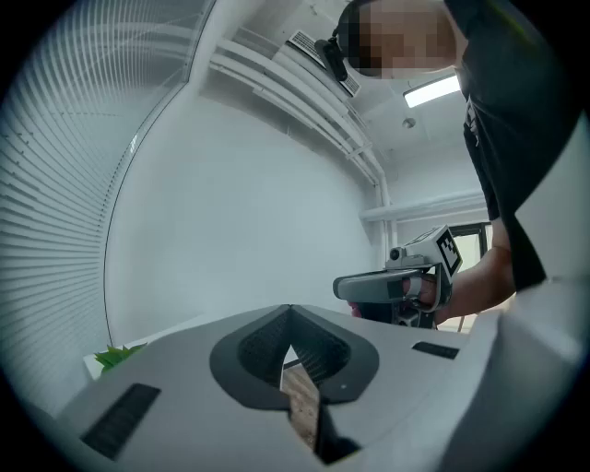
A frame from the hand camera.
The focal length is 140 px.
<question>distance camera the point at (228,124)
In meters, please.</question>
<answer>Its depth is about 1.034 m.</answer>
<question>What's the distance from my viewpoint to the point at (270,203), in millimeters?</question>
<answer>That's 1222 mm.</answer>
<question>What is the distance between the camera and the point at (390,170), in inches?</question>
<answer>84.3 in, roughly.</answer>
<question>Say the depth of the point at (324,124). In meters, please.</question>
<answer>1.362 m from the camera.</answer>
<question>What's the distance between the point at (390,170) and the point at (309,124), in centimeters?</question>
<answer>I'd say 176.5 cm.</answer>
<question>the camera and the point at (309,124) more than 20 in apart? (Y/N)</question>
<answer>Y</answer>
